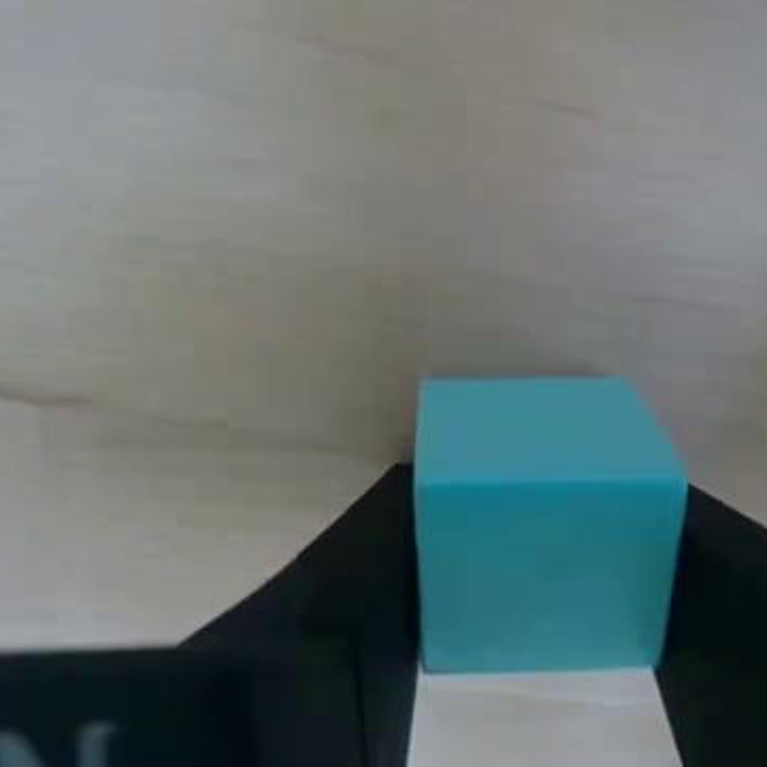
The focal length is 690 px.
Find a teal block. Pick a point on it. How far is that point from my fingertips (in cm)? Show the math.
Where the fingertips would meet: pixel (530, 495), depth: about 10.9 cm
Teal block: pixel (548, 469), depth: about 7.9 cm
Ahead = object depth - fingertip depth = 7.9 - 10.9 = -3.0 cm
Right of the fingertips: about -0.1 cm
Down from the fingertips: about -0.8 cm
Straight-line distance = sqrt(ahead^2 + right^2 + down^2) = sqrt((-3.0)^2 + (-0.1)^2 + (-0.8)^2) = 3.1 cm
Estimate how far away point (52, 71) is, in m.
0.09
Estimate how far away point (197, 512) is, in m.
0.11
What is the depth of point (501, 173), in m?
0.09
